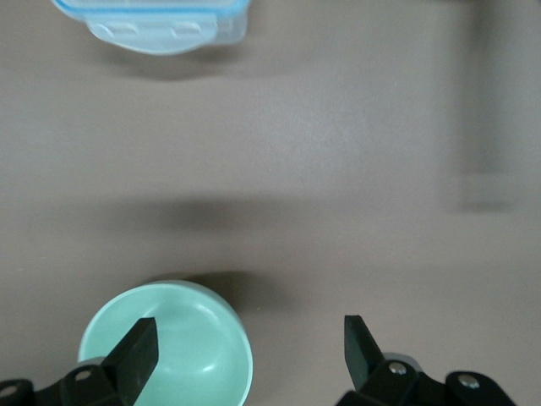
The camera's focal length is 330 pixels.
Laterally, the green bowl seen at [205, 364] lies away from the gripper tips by 0.049 m left.
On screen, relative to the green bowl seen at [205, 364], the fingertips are higher.
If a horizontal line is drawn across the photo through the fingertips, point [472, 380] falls below it.
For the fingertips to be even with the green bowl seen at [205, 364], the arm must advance 0.122 m.
